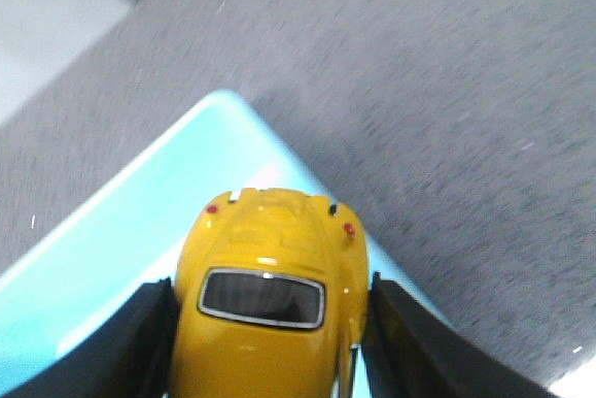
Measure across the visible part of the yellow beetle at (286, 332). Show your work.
True size ≈ 4.0 cm
Endpoints: (179, 325), (360, 338)
Apparent size = √((360 - 179)² + (338 - 325)²) = 181 px
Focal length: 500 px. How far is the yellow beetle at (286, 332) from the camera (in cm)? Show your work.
Depth = focal length × true size / apparent size = 500 × 4.0 / 181 = 11.0 cm
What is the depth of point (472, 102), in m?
0.322
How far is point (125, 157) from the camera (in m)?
0.394
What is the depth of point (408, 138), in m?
0.330
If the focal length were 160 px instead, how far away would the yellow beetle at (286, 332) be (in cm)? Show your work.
Depth = focal length × true size / apparent size = 160 × 4.0 / 181 = 3.5 cm
